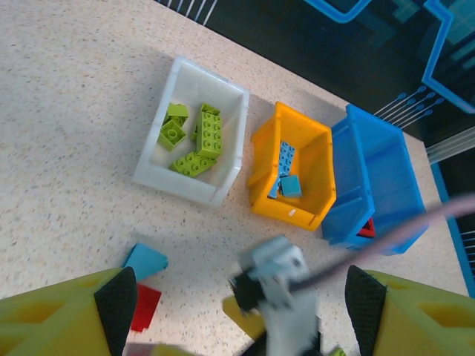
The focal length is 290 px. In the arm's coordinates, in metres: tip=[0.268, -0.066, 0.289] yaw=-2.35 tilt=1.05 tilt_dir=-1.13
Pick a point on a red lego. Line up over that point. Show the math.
Red lego: pixel (149, 297)
Going straight down, the gripper lands at: (107, 312)
Error right in the image ≈ 0.035 m
Error up in the image ≈ 0.015 m
Image right, in the arm's axes = (cos(yaw), sin(yaw)) = (cos(-2.35), sin(-2.35)) = (-0.703, -0.711)
Image up, in the arm's axes = (-sin(yaw), cos(yaw)) = (0.711, -0.703)
Move = error right × image right + error up × image up = 0.035 × (-0.703, -0.711) + 0.015 × (0.711, -0.703) = (-0.014, -0.035) m
Goal = tip + move = (0.268, -0.066) + (-0.014, -0.035) = (0.254, -0.101) m
Distance to move = √((-0.014)² + (-0.035)²) = 0.038 m
Lined up already (within 0.02 m)? 0.038 ≥ 0.02, so no
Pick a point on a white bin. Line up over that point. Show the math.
White bin: pixel (191, 85)
Going straight down, the gripper lands at: (107, 312)
Error right in the image ≈ 0.048 m
Error up in the image ≈ 0.309 m
Image right, in the arm's axes = (cos(yaw), sin(yaw)) = (cos(-2.35), sin(-2.35)) = (-0.703, -0.711)
Image up, in the arm's axes = (-sin(yaw), cos(yaw)) = (0.711, -0.703)
Move = error right × image right + error up × image up = 0.048 × (-0.703, -0.711) + 0.309 × (0.711, -0.703) = (0.186, -0.251) m
Goal = tip + move = (0.268, -0.066) + (0.186, -0.251) = (0.454, -0.317) m
Distance to move = √(0.186² + (-0.251)²) = 0.312 m
Lined up already (within 0.02 m)? 0.312 ≥ 0.02, so no
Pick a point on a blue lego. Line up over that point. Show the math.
Blue lego: pixel (147, 261)
Going straight down, the gripper lands at: (107, 312)
Error right in the image ≈ 0.026 m
Error up in the image ≈ 0.051 m
Image right, in the arm's axes = (cos(yaw), sin(yaw)) = (cos(-2.35), sin(-2.35)) = (-0.703, -0.711)
Image up, in the arm's axes = (-sin(yaw), cos(yaw)) = (0.711, -0.703)
Move = error right × image right + error up × image up = 0.026 × (-0.703, -0.711) + 0.051 × (0.711, -0.703) = (0.018, -0.054) m
Goal = tip + move = (0.268, -0.066) + (0.018, -0.054) = (0.286, -0.120) m
Distance to move = √(0.018² + (-0.054)²) = 0.057 m
Lined up already (within 0.02 m)? 0.057 ≥ 0.02, so no
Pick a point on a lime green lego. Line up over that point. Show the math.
Lime green lego: pixel (191, 165)
Going straight down, the gripper lands at: (107, 312)
Error right in the image ≈ 0.070 m
Error up in the image ≈ 0.191 m
Image right, in the arm's axes = (cos(yaw), sin(yaw)) = (cos(-2.35), sin(-2.35)) = (-0.703, -0.711)
Image up, in the arm's axes = (-sin(yaw), cos(yaw)) = (0.711, -0.703)
Move = error right × image right + error up × image up = 0.070 × (-0.703, -0.711) + 0.191 × (0.711, -0.703) = (0.087, -0.184) m
Goal = tip + move = (0.268, -0.066) + (0.087, -0.184) = (0.355, -0.250) m
Distance to move = √(0.087² + (-0.184)²) = 0.204 m
Lined up already (within 0.02 m)? 0.204 ≥ 0.02, so no
